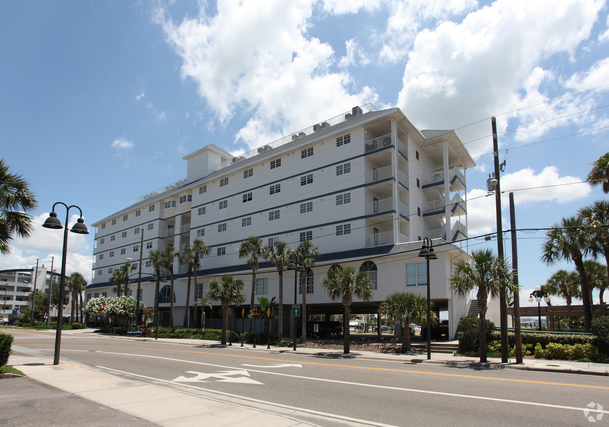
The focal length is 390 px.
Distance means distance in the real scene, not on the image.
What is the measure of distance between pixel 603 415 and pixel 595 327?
13816 mm

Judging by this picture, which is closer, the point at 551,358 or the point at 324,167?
the point at 551,358

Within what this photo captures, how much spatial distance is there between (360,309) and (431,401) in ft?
115

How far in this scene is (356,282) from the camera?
25266 mm

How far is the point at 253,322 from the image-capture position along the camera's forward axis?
117ft

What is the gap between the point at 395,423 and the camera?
793 cm

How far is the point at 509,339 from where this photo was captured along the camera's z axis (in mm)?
21922

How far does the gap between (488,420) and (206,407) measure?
611cm

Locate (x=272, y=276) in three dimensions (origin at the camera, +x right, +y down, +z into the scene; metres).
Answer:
(-3.29, 6.55, 40.56)

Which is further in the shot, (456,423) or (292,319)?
(292,319)

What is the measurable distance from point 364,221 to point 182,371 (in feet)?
72.7

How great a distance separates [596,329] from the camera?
19375 millimetres

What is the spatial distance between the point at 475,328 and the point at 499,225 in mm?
6218

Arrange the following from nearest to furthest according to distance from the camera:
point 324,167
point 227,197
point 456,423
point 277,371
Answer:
point 456,423, point 277,371, point 324,167, point 227,197

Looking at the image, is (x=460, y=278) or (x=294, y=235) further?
(x=294, y=235)

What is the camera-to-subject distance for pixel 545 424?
7.69 m

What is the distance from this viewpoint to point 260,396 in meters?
10.6

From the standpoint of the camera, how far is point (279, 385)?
40.4 feet

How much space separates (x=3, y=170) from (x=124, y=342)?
23.3 m

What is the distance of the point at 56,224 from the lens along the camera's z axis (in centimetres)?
1494

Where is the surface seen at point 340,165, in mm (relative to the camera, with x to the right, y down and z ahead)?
(3399, -4571, 37188)

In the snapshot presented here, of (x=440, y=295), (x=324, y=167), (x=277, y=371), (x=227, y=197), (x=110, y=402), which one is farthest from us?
(x=227, y=197)

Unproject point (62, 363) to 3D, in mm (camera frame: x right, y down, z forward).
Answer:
(-10517, 6502, 17094)
